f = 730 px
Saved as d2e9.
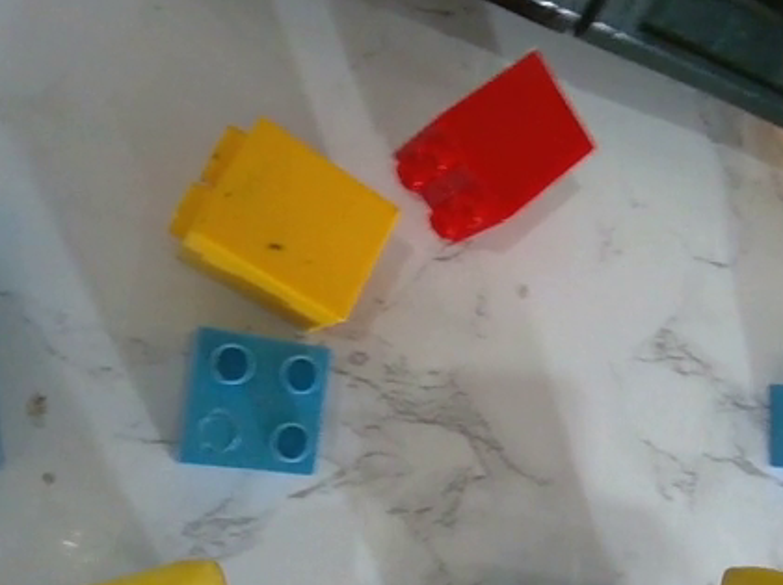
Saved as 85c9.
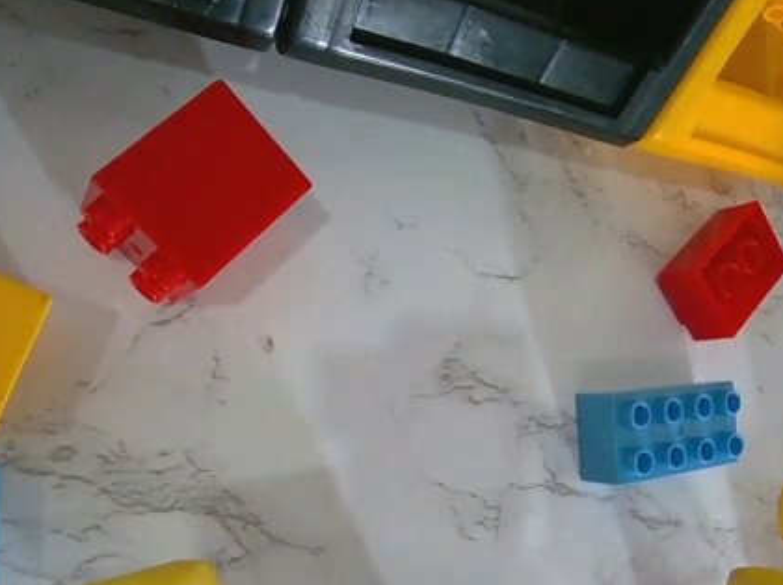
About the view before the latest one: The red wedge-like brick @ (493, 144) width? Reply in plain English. 0.031 meters wide.
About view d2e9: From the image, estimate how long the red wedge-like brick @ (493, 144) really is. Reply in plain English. It's 0.048 meters long.
